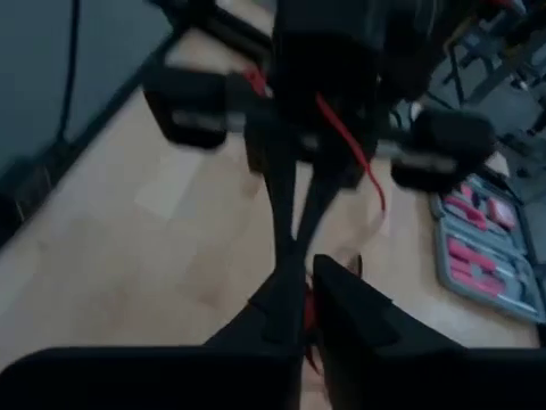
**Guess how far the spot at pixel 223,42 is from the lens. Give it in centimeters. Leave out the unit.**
63.7

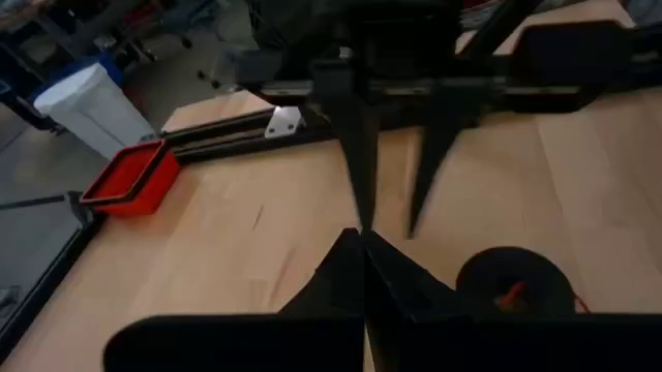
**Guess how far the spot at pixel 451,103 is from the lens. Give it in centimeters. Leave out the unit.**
15.8

